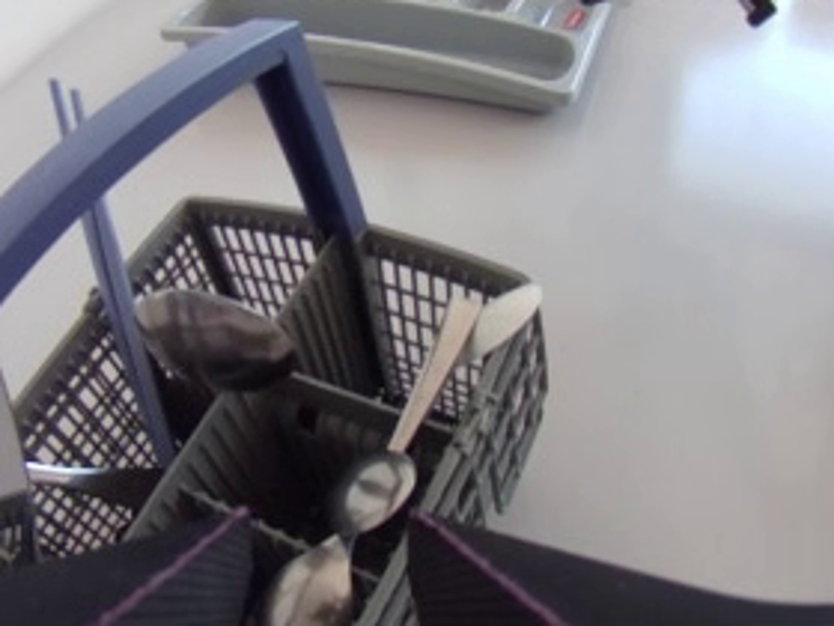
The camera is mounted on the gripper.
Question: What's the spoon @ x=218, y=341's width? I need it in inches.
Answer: about 0.9in

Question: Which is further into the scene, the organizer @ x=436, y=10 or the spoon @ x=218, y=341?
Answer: the organizer

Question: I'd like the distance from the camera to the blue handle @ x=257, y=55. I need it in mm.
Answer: about 162mm

